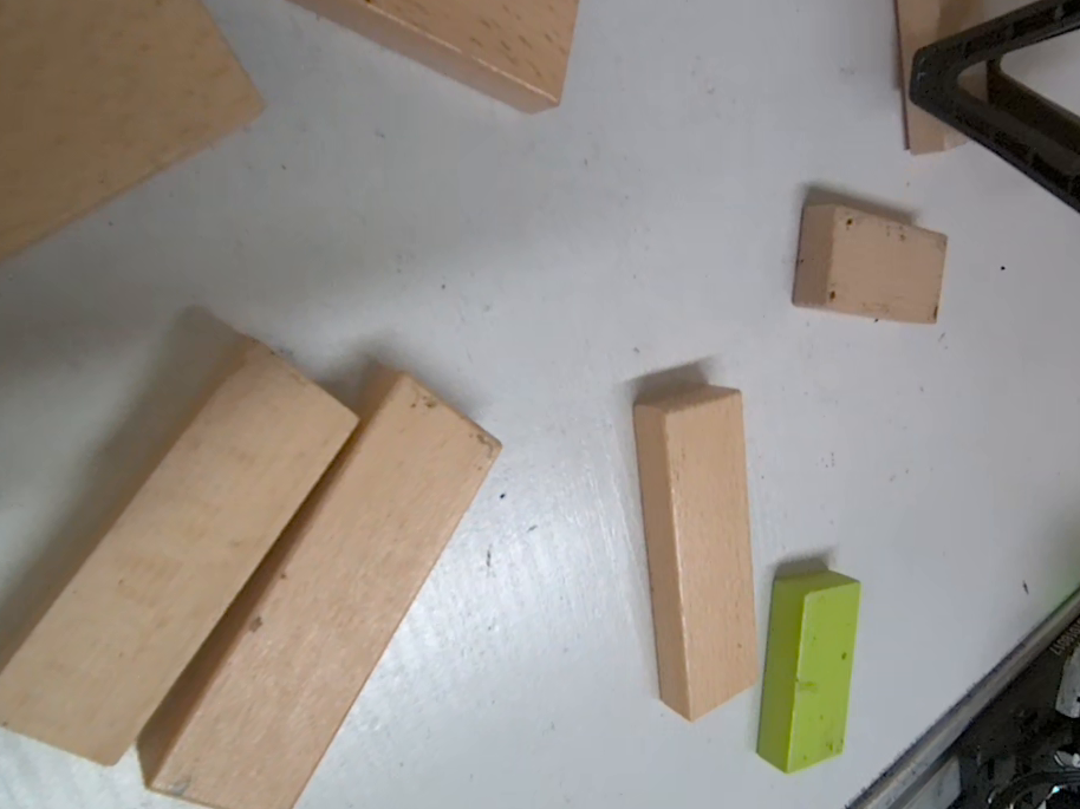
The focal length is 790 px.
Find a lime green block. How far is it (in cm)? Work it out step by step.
Location: (818, 601)
Endpoints: (798, 770), (819, 572)
Size in the image = √((819 − 798)² + (770 − 572)²) = 199 px
Real size ≈ 6.3 cm
Depth = focal length × real size ÷ size in the image = 790 × 6.3 ÷ 199 = 25.0 cm
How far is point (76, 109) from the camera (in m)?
0.12
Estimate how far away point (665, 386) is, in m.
0.22
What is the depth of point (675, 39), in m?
0.21
